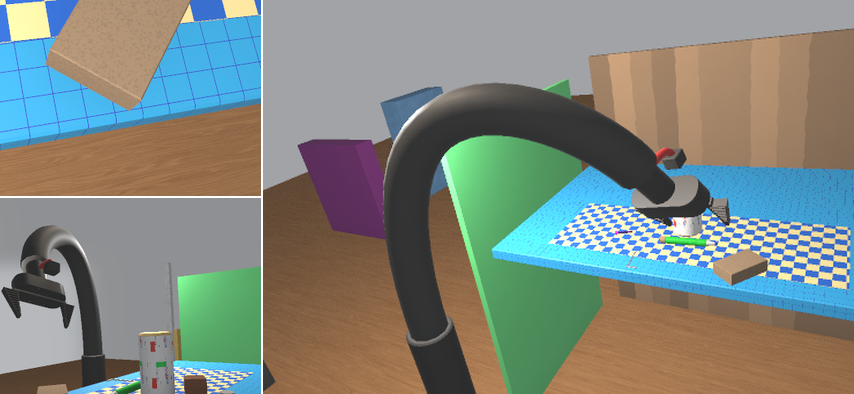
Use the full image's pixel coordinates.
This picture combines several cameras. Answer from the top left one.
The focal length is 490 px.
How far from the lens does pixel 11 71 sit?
0.266 metres

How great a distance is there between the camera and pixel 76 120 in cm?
26.9

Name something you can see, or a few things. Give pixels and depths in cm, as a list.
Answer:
- box (125, 19): 26.0 cm

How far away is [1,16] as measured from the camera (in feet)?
0.889

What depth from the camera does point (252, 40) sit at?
308 mm

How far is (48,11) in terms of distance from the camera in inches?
10.97
